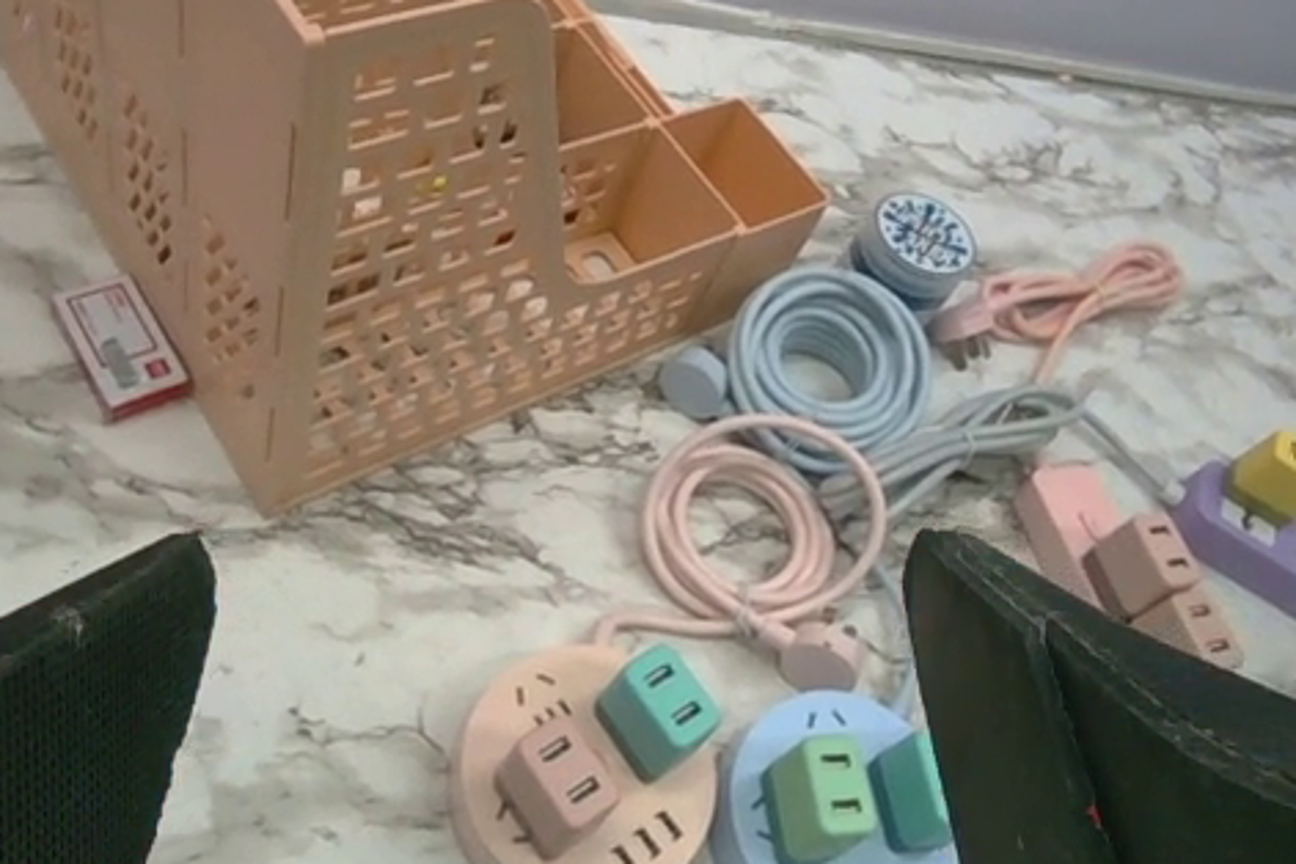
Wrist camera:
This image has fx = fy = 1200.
If you rotated the image a half turn, which side of the yellow plug at pixel (1283, 474) would the green plug at pixel (815, 785) be on, right or left? -> right
If the robot grabbed the yellow plug at pixel (1283, 474) when it meant to grab the green plug at pixel (815, 785), did it err to the right or left? -> right
